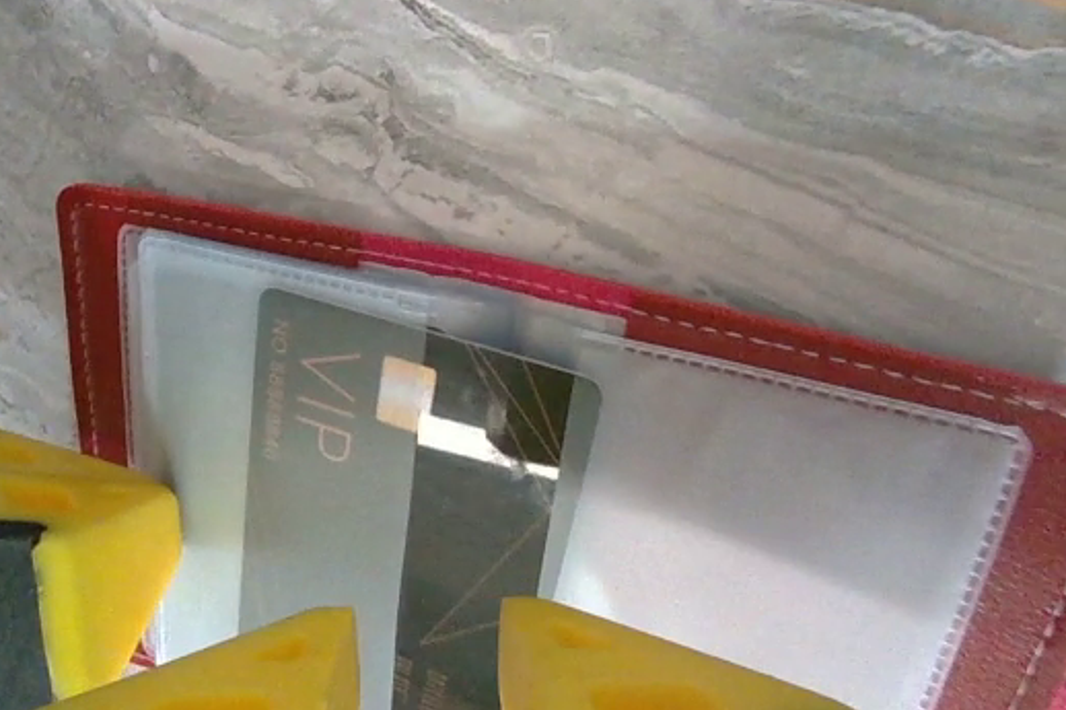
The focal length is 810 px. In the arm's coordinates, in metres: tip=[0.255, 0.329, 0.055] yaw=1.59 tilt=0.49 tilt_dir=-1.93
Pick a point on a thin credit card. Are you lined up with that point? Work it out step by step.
Thin credit card: at (420, 457)
Spot straight below the gripper: (521, 520)
Offset right in the picture ~ -0.016 m
Offset up in the picture ~ 0.008 m
Picture right, in the arm's axes = (cos(yaw), sin(yaw)) = (cos(1.59), sin(1.59)) = (-0.019, 1.000)
Picture up, in the arm's axes = (-sin(yaw), cos(yaw)) = (-1.000, -0.019)
Move = offset right * picture right + offset up * picture up = -0.016 * (-0.019, 1.000) + 0.008 * (-1.000, -0.019) = (-0.008, -0.016) m
Target = tip + move = (0.255, 0.329) + (-0.008, -0.016) = (0.247, 0.313) m
Length of the move = sqrt((-0.008)**2 + (-0.016)**2) = 0.018 m
Lined up (within 0.02 m)? 0.018 < 0.02, so yes
